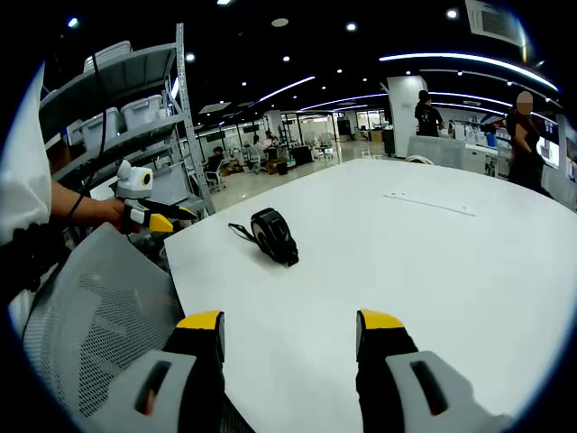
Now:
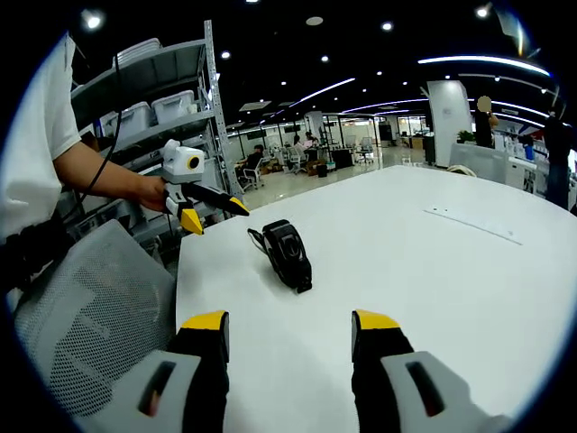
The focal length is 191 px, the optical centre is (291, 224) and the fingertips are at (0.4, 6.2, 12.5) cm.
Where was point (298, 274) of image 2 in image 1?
[286, 251]
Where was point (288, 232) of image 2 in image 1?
[275, 216]
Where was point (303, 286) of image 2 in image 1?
[292, 260]
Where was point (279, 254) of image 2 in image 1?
[270, 235]
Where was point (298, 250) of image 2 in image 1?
[285, 230]
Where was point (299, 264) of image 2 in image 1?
[286, 243]
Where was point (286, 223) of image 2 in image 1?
[271, 210]
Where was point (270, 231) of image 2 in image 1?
[260, 217]
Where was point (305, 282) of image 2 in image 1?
[293, 257]
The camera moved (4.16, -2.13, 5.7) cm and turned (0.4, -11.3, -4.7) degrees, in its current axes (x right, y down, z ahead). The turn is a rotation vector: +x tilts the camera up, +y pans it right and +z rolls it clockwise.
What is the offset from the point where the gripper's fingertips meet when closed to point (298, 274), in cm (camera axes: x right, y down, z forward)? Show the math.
Same point in image 1: (286, 251)
Lens distortion: small
Corrected for the turn = (286, 251) rotated by (-0.4, 11.3, 4.7) degrees = (322, 254)
Shift in x = 322 - 298 = 24 px
Pixels from centre = 322 - 291 = 31 px
Depth = (focal length * move right - pixels from centre * move ahead) / shift = (191 * 4.16 - 31 * 5.7) / 24 = (794.56 - 176.7) / 24 = 617.86 / 24 = 25.7 cm
Right of the camera ~ 1.0 cm
Down from the camera ~ 7.0 cm
From the fingertips = (right, down, depth) - fingertips = (1.0, 7.0, 25.7) - (0.4, 6.2, 12.5) = (0.6, 0.8, 13.2) cm
If I closed now, would that point be between the fingertips? no
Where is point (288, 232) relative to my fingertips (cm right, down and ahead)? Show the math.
Same point in image 1: (275, 216)
Lens distortion: small
Corrected for the turn = (275, 216) rotated by (-0.4, 11.3, 4.7) degrees = (313, 218)
Shift in x = 313 - 288 = 25 px
Pixels from centre = 313 - 291 = 22 px
Depth = (focal length * move right - pixels from centre * move ahead) / shift = (191 * 4.16 - 22 * 5.7) / 25 = (794.56 - 125.4) / 25 = 669.16 / 25 = 26.8 cm
Right of the camera = (x - centre x) * depth / focal length = (288 - 291) * 26.8 / 191 = -0.4 cm
Down from the camera = (y - centre y) * depth / focal length = (232 - 224) * 26.8 / 191 = 1.1 cm
From the fingertips = (right, down, depth) - fingertips = (-0.4, 1.1, 26.8) - (0.4, 6.2, 12.5) = (-0.8, -5.1, 14.3) cm
If I closed now, would that point be between the fingertips? no
